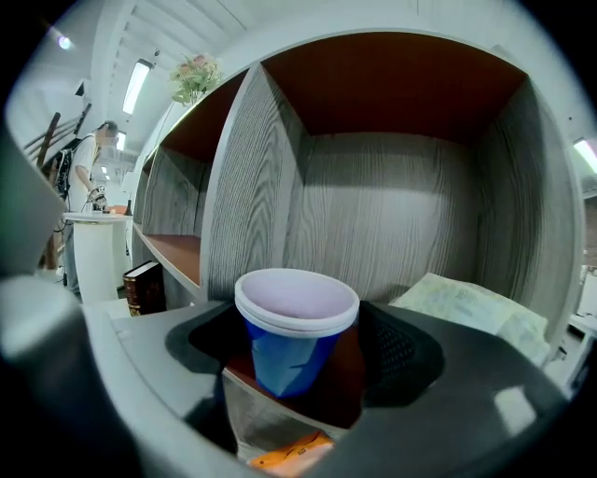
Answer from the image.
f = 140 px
Taking the cup @ (294,326) as the reference, how far behind it is pixel (286,213) in depth, in metres? No need to be exact.
0.12 m
Find which of pixel (404,267) and pixel (241,122) lies farther from the camera.
pixel (404,267)
What's the camera-distance offset of pixel (404,280) beyond pixel (251,151), in metres? No need to be exact.
0.04 m
need distance the cup @ (294,326) to pixel (286,213)
Answer in metres. No need to be exact.
0.14 m
